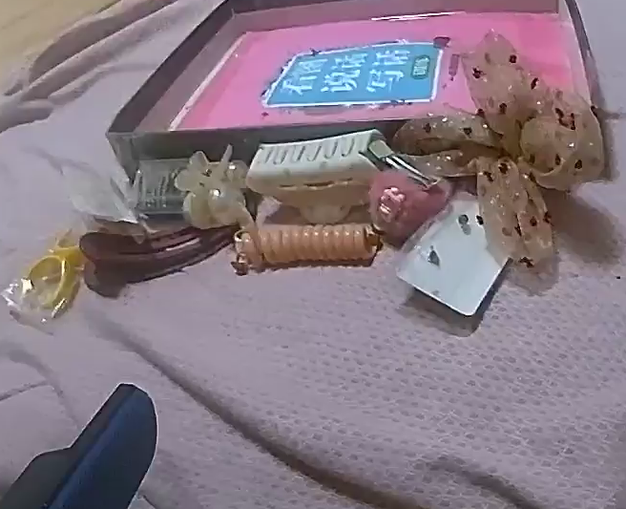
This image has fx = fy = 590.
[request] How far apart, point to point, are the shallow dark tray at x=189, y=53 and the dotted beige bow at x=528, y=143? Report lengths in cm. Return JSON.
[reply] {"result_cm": 31.1}
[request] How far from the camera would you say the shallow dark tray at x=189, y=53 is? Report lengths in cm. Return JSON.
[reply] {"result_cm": 46.0}
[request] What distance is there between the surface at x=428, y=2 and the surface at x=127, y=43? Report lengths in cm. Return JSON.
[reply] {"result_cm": 30.4}
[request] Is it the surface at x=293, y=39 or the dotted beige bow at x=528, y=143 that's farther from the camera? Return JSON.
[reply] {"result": "surface at x=293, y=39"}
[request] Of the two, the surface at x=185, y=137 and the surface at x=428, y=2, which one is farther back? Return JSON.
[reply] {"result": "surface at x=428, y=2"}
